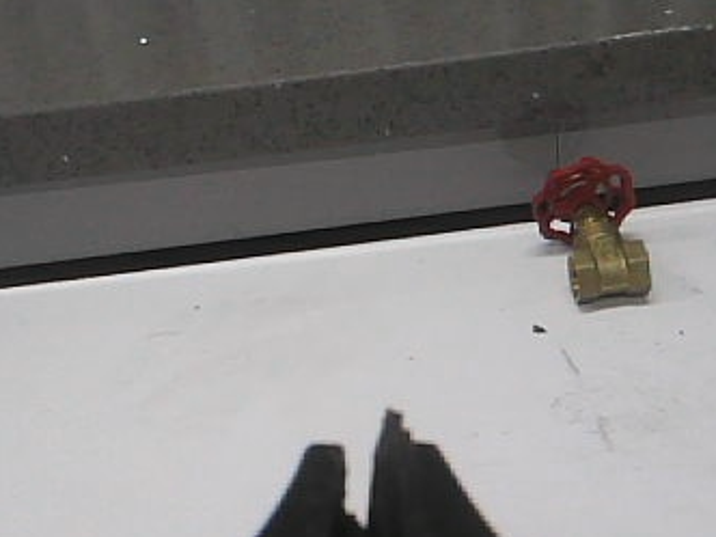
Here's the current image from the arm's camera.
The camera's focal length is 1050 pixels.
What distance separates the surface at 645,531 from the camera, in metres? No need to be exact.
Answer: 0.35 metres
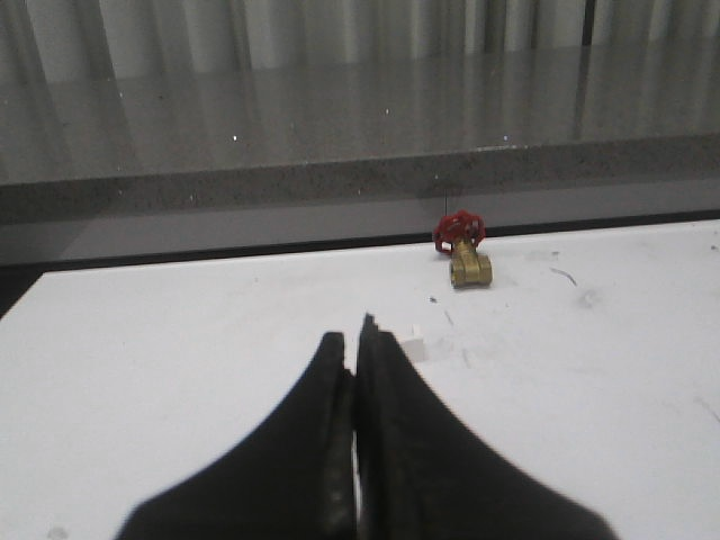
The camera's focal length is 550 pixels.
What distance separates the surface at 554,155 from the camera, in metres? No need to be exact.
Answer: 0.55 metres
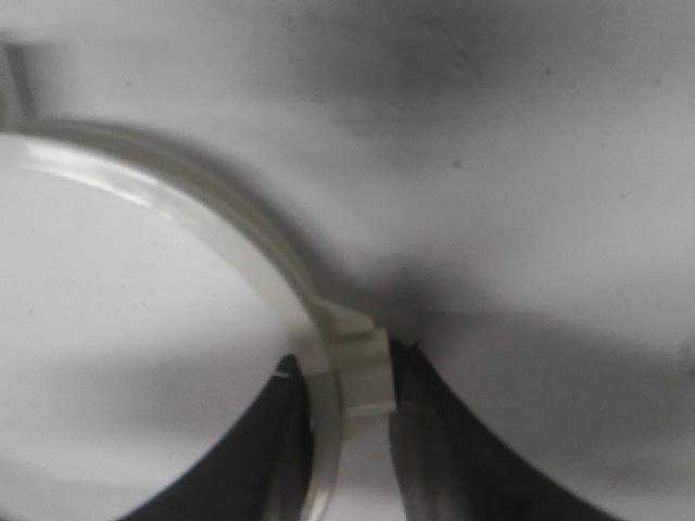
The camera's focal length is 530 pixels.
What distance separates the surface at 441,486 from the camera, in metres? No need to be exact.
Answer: 0.07 metres
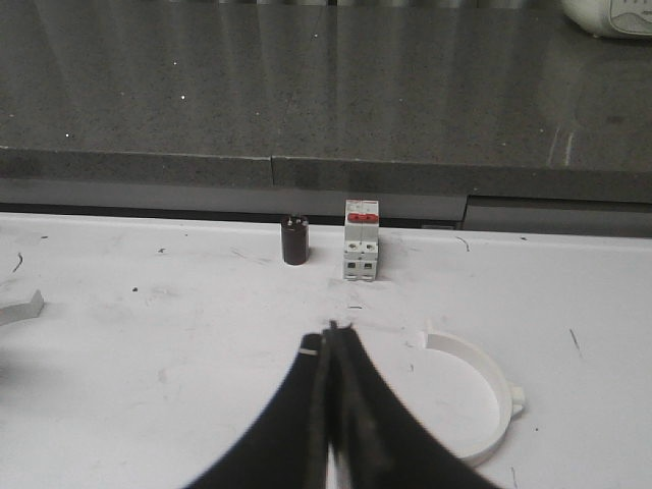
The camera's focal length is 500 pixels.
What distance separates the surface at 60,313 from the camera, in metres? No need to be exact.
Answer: 0.51 metres
